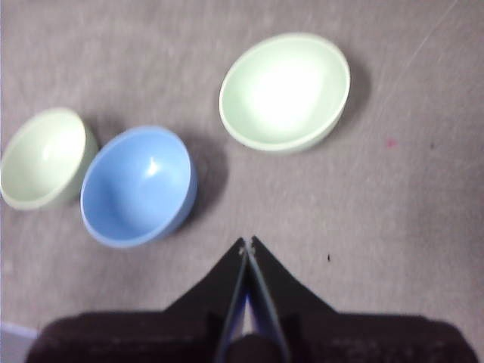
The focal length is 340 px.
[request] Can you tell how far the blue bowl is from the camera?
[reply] 43.1 cm
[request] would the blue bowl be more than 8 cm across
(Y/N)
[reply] Y
